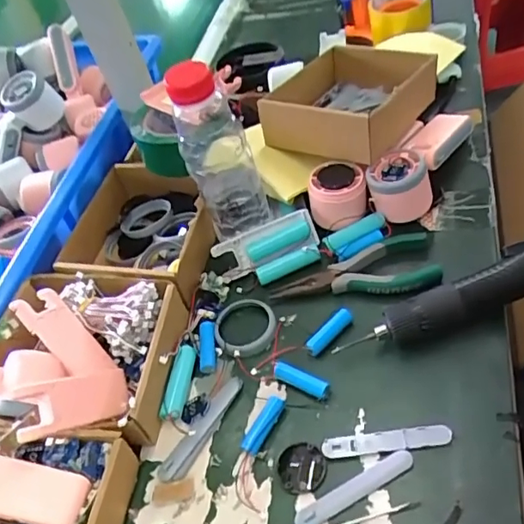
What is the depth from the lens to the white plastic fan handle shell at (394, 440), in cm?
40.7
